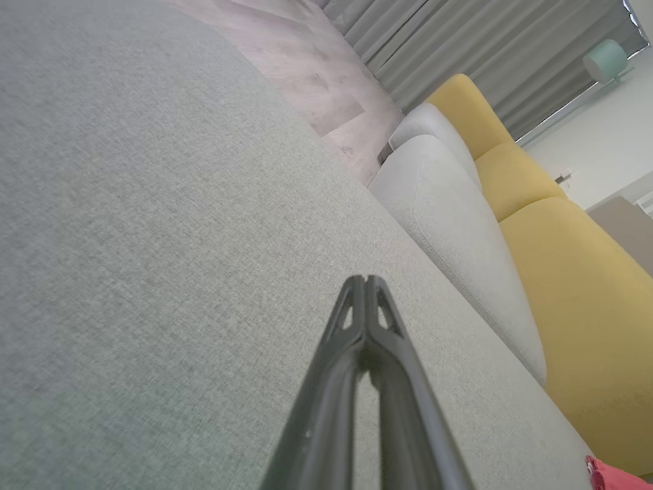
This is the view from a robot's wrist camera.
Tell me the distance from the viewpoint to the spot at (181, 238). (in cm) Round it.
18 centimetres or so.
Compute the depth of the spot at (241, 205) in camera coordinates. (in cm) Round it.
Maybe 22 centimetres.
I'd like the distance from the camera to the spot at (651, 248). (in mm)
The camera is 1157 millimetres from the spot at (651, 248).
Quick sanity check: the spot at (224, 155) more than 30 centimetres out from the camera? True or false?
false
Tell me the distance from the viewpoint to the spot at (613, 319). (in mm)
Close to 748 millimetres.
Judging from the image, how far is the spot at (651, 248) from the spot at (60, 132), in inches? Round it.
It's about 68 inches.
